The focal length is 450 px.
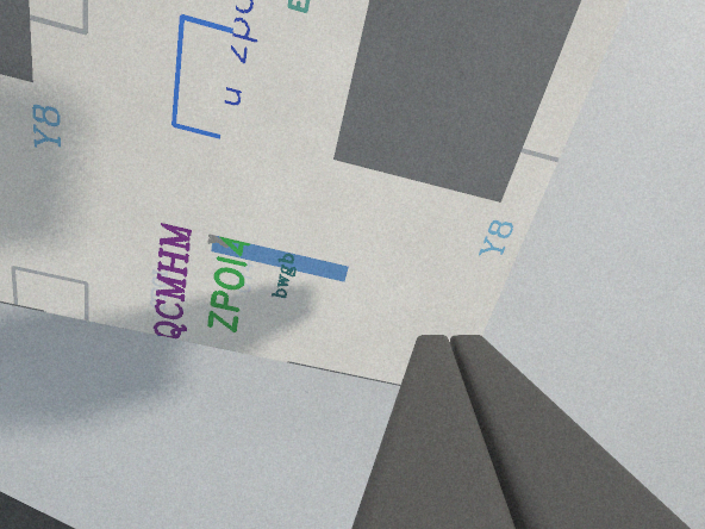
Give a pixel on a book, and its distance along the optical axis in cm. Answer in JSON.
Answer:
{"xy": [276, 154], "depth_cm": 11.9}

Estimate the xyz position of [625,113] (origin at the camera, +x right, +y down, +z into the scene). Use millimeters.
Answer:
(84, -46, 136)

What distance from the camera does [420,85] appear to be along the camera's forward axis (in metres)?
0.111

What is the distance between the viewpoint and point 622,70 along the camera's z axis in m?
0.131

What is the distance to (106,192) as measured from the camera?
125mm

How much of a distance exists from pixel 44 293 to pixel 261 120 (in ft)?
0.286

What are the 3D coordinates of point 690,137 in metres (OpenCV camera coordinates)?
(0.106, -0.040, 0.138)

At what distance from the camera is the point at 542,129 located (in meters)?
0.115

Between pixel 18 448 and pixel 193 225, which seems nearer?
pixel 193 225

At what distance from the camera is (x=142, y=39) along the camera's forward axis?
0.357ft

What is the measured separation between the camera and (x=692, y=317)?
165mm

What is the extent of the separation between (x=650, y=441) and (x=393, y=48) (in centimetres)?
19.4

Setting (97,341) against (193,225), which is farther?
(97,341)

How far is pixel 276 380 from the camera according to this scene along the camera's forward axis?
0.181 metres

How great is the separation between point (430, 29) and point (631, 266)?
0.111m

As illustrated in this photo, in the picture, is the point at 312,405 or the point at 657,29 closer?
the point at 657,29

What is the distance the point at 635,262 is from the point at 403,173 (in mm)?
97

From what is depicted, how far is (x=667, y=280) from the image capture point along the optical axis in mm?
159
